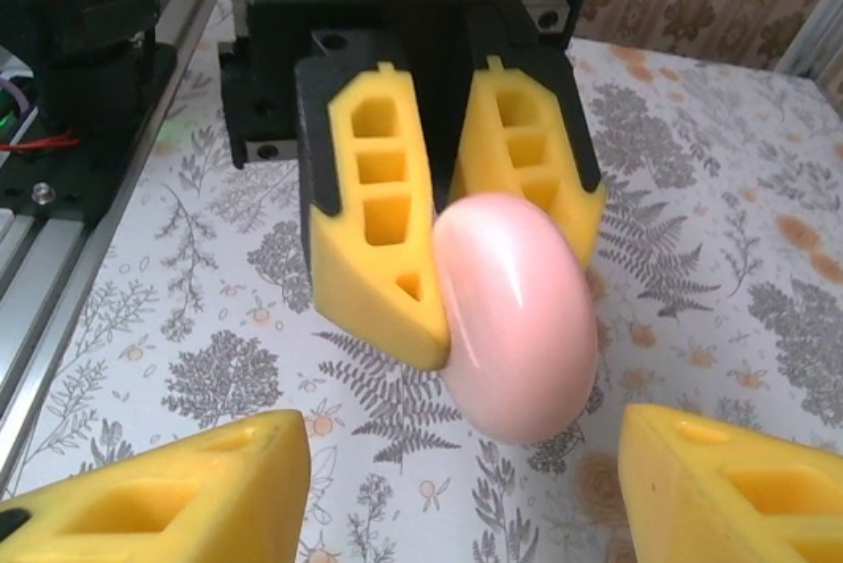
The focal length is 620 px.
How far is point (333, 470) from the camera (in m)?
0.33
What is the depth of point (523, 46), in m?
0.15
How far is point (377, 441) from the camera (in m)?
0.34
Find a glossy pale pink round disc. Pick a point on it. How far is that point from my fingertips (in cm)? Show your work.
Where the fingertips would meet: pixel (465, 436), depth ~ 9.3 cm
Glossy pale pink round disc: pixel (518, 375), depth ~ 10.7 cm
Ahead = object depth - fingertip depth = 10.7 - 9.3 = 1.4 cm
Right of the fingertips ~ 0.9 cm
Down from the fingertips ~ -0.5 cm
Straight-line distance = sqrt(ahead**2 + right**2 + down**2) = sqrt(1.4**2 + 0.9**2 + (-0.5)**2) = 1.7 cm
